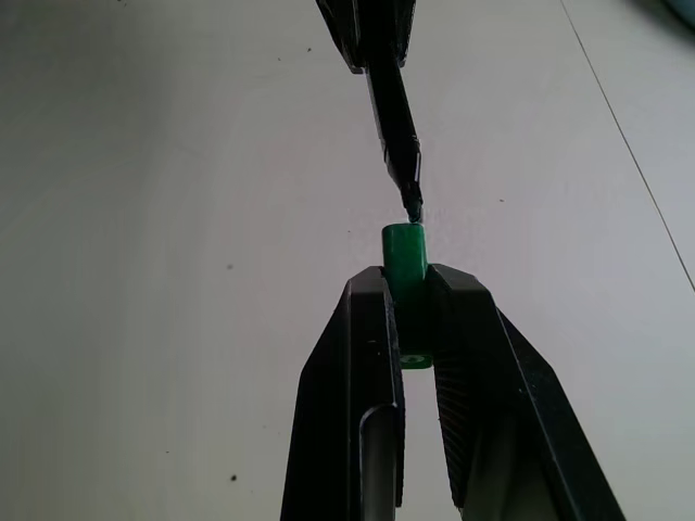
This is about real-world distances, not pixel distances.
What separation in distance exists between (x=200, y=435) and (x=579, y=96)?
1.007ft

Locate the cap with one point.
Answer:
(404, 261)

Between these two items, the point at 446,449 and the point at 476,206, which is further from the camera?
the point at 476,206

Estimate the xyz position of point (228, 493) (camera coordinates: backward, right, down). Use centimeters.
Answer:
(-14.3, -3.8, 7.9)

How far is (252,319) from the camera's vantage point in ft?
0.57

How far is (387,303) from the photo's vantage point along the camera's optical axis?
0.249 ft

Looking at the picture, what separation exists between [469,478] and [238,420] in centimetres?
10.8

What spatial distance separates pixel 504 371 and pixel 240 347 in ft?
0.41

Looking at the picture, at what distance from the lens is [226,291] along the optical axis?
0.18 meters

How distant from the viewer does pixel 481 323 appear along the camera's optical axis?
0.233 ft

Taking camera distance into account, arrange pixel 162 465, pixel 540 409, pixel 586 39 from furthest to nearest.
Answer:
pixel 586 39 → pixel 162 465 → pixel 540 409

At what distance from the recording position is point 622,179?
0.26 meters

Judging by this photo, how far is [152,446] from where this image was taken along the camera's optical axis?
146mm

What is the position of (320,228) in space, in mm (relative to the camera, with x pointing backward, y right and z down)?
(-200, -10, -15)

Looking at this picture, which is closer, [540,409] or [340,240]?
[540,409]

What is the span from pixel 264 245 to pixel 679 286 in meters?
0.21

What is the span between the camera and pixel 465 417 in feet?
0.22

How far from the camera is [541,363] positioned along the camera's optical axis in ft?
0.22
